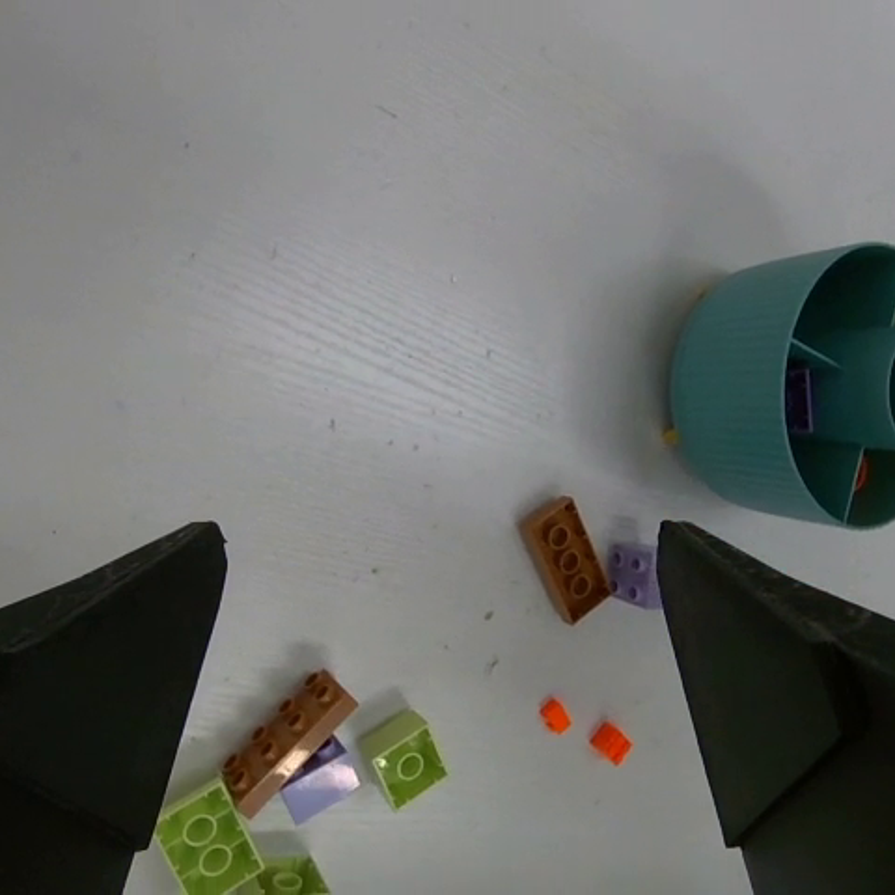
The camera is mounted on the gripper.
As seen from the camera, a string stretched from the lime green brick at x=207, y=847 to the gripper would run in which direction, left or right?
Right
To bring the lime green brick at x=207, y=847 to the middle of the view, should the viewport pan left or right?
Left
